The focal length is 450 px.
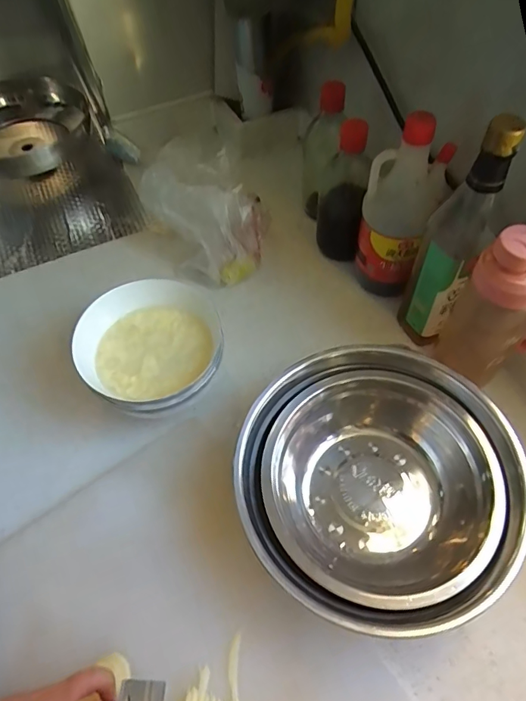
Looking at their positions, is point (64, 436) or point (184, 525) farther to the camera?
point (64, 436)

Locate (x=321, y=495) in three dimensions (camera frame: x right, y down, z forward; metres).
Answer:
(0.059, 0.147, 0.446)

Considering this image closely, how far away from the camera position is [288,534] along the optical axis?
380mm

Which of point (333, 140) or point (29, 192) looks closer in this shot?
point (333, 140)

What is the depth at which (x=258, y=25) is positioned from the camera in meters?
0.699

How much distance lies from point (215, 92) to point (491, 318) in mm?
668

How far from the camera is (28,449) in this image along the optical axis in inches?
19.97

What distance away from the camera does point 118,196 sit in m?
0.927

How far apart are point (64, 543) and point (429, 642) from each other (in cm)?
35.2

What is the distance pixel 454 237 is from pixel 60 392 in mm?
476

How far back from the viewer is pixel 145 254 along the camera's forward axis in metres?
0.671

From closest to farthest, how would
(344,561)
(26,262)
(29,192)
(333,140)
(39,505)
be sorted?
(344,561) < (39,505) < (333,140) < (26,262) < (29,192)

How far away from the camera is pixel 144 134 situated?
3.091ft

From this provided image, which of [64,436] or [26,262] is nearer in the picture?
[64,436]

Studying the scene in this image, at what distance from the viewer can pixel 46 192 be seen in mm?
895

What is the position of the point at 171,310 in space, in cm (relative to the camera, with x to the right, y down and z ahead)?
(-10.3, -4.6, 51.3)

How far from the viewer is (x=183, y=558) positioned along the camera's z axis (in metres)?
0.435

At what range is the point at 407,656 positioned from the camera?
378mm

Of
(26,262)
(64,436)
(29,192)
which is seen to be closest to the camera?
(64,436)

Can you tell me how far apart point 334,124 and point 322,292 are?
0.213 m

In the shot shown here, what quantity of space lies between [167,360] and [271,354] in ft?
0.453

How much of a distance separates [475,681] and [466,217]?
40.9 cm

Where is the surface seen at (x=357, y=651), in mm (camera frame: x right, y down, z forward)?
(81, 261, 377)
